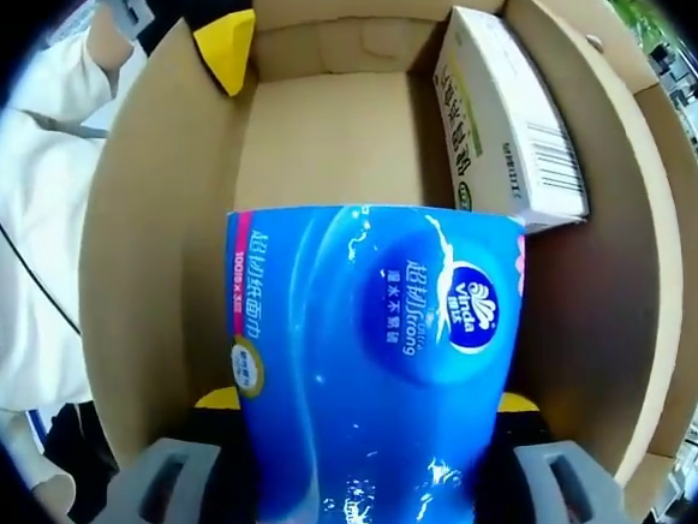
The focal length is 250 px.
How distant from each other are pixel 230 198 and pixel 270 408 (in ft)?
0.349

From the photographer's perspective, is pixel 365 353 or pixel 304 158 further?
pixel 304 158

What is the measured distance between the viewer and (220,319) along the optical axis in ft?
0.374

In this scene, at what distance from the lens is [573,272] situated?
0.218ft

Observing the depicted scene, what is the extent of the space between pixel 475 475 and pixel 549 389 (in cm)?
5.3

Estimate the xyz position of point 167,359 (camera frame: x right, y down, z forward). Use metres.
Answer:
(-0.069, 0.035, 0.072)

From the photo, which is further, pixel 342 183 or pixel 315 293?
pixel 342 183

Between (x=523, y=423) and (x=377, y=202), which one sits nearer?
(x=523, y=423)

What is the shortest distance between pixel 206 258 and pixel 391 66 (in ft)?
0.522

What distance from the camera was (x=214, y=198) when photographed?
0.108 meters

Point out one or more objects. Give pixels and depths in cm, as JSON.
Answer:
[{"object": "white medicine carton", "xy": [512, 115], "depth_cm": 6.1}, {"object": "cardboard shoe box", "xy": [151, 212], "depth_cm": 6.8}, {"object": "blue tissue pack", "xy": [374, 368], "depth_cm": 5.7}]

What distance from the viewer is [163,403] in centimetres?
6.4

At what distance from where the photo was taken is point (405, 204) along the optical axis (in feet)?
0.407

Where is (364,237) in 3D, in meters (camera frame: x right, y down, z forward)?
(0.004, -0.006, 0.062)

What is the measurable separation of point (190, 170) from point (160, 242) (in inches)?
1.38

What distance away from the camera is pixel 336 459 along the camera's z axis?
5.4 cm

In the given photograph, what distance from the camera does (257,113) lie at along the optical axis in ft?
0.443

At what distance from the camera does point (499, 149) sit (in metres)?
0.073
